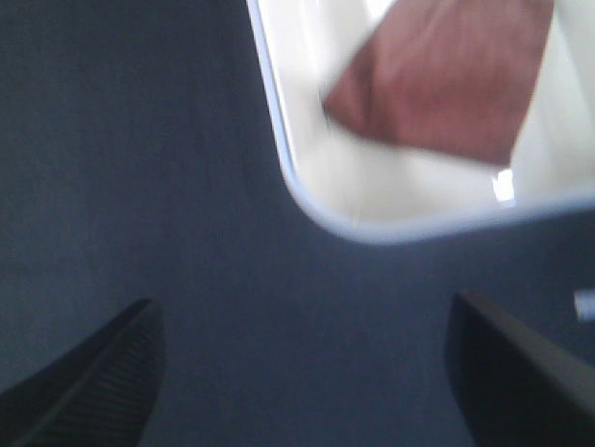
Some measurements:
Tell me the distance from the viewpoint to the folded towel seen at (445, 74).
395 mm

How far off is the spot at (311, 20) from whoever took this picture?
450 mm

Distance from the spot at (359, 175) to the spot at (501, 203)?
122 mm

